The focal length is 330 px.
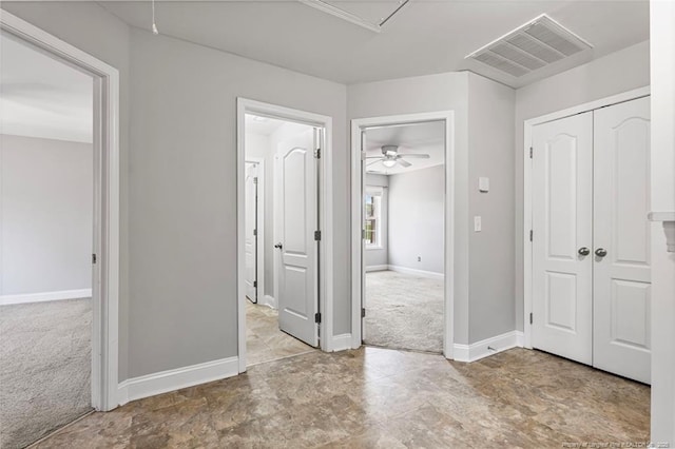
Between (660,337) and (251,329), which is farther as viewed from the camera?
(251,329)

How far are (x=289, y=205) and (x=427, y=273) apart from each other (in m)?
5.18

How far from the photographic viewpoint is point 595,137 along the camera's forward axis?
2703 millimetres

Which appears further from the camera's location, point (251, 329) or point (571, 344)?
point (251, 329)

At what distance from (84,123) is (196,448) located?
15.3 feet

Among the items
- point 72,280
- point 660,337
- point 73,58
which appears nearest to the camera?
point 660,337

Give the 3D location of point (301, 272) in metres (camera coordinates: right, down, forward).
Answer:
(-0.37, 0.48, 3.33)

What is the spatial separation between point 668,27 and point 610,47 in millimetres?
1233

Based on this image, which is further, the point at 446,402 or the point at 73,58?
the point at 446,402

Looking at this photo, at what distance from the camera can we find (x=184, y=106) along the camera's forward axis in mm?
2420

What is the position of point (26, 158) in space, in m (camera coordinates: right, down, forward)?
(-4.71, -1.00, 5.03)

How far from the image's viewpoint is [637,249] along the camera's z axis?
8.18 ft

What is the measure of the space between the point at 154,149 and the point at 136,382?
160 cm

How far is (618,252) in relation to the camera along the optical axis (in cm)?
259

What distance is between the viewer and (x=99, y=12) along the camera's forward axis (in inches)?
79.0

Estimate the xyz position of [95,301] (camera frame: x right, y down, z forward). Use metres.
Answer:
(-1.54, 0.49, 2.10)

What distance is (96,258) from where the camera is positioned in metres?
2.10

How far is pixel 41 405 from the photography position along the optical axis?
216cm

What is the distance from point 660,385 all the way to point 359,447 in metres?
1.46

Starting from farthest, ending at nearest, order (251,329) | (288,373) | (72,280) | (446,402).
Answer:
(72,280) → (251,329) → (288,373) → (446,402)

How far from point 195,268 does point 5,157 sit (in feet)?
15.7

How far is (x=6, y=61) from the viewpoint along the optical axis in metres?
2.80

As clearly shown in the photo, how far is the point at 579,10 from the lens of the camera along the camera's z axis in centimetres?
204
